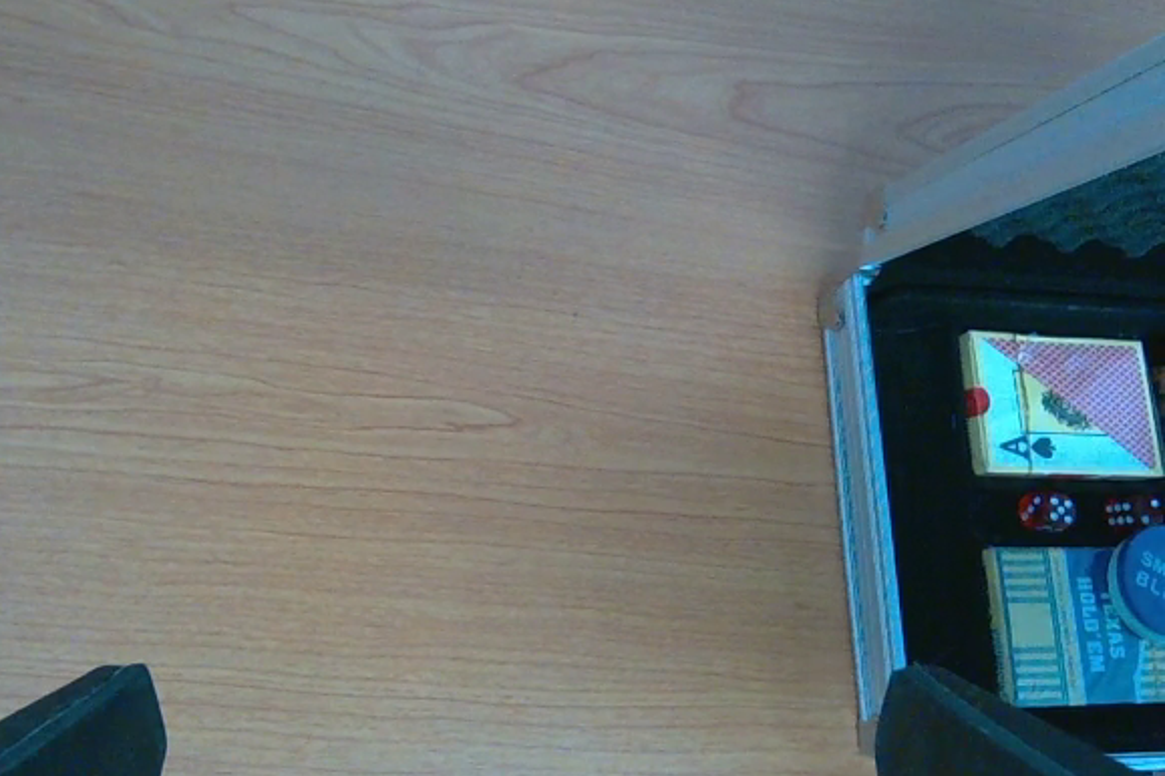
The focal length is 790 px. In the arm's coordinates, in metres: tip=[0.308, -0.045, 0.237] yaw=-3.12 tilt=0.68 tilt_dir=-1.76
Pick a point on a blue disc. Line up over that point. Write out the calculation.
Blue disc: pixel (1135, 582)
Where the gripper would land: (427, 647)
Error right in the image ≈ 0.296 m
Error up in the image ≈ 0.024 m
Image right, in the arm's axes = (cos(yaw), sin(yaw)) = (cos(-3.12), sin(-3.12)) = (-1.000, -0.022)
Image up, in the arm's axes = (-sin(yaw), cos(yaw)) = (0.022, -1.000)
Move = error right × image right + error up × image up = 0.296 × (-1.000, -0.022) + 0.024 × (0.022, -1.000) = (-0.295, -0.031) m
Target = tip + move = (0.308, -0.045) + (-0.295, -0.031) = (0.013, -0.076) m
Length of the move = √((-0.295)² + (-0.031)²) = 0.297 m
Lined up before moving (within 0.02 m)? 0.297 ≥ 0.02, so no
